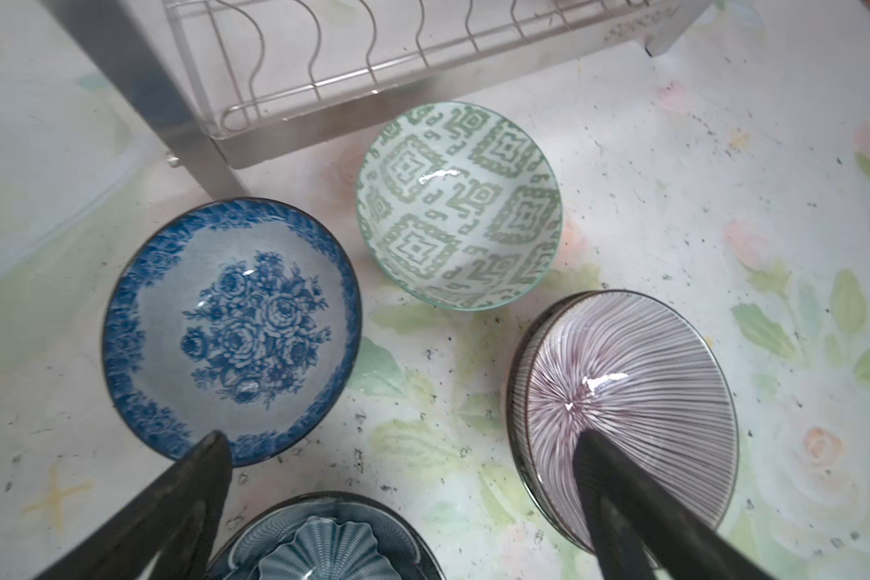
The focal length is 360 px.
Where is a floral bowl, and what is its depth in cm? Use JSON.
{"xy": [233, 332], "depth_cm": 21.2}
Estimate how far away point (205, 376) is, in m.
0.197
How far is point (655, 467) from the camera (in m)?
0.192
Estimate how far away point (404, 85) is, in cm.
20.3
